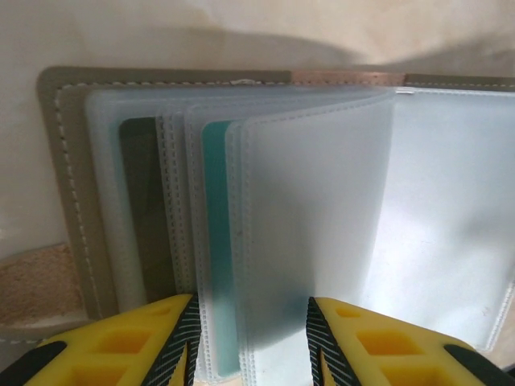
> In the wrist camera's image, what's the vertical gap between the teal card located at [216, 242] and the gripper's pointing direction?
Up 1.0 inches.
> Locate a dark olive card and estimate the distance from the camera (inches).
[146, 218], 3.2 inches
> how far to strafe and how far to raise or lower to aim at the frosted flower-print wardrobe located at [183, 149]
I can't spot any frosted flower-print wardrobe.
